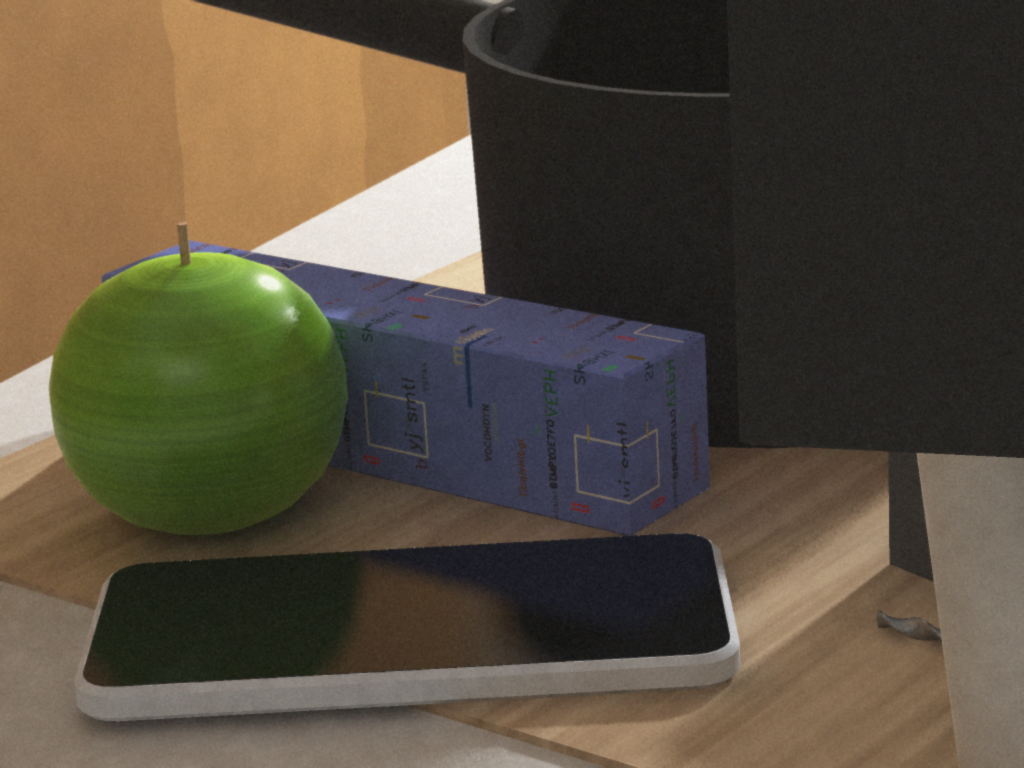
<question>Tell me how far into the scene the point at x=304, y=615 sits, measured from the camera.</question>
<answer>About 25.0 inches.</answer>
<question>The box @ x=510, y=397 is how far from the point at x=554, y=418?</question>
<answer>About 0.5 inches.</answer>
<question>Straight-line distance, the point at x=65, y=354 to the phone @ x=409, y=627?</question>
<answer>About 4.7 inches.</answer>
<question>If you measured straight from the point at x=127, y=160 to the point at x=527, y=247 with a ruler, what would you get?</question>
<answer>About 18.7 inches.</answer>
